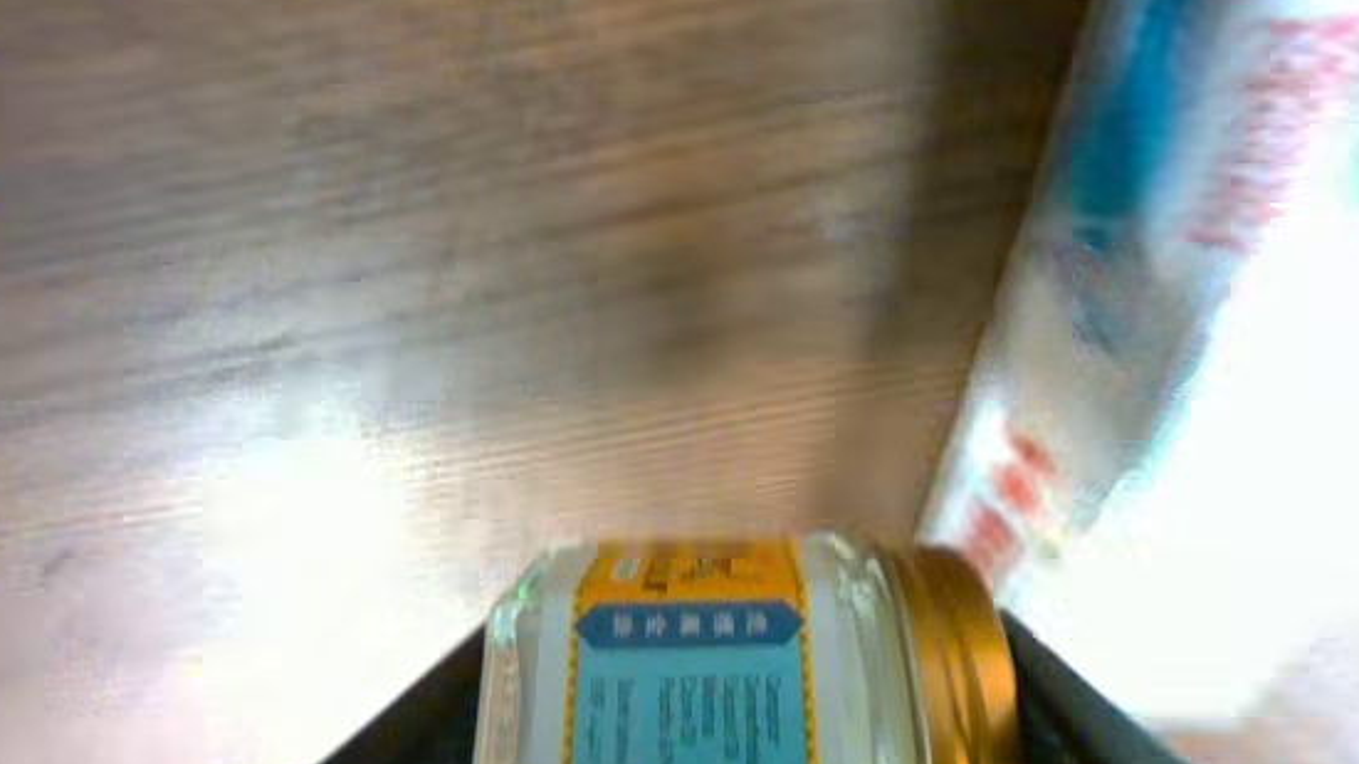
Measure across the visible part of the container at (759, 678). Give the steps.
Physical size ≈ 4.8 cm
Edges: (483, 674), (1011, 674)
Apparent size = 1011 − 483 = 528 px
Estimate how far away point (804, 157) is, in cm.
9.5
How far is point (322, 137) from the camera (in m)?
0.088
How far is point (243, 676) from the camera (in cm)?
14.0
